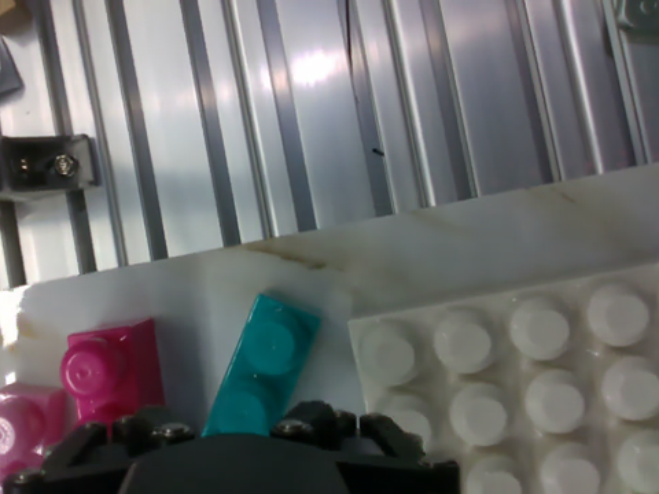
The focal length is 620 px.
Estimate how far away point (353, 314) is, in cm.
31.1
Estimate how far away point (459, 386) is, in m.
0.272
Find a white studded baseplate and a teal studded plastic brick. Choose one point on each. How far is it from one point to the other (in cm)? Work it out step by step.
White studded baseplate: pixel (523, 375), depth ≈ 26.9 cm
Teal studded plastic brick: pixel (273, 347), depth ≈ 26.0 cm
Gap in the image plane ≈ 10.9 cm
Depth gap = 26.9 - 26.0 = 0.9 cm
Distance = sqrt(gap in the image plane^2 + depth gap^2) = sqrt(10.9^2 + 0.9^2) = 10.9 cm
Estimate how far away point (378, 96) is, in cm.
31.5
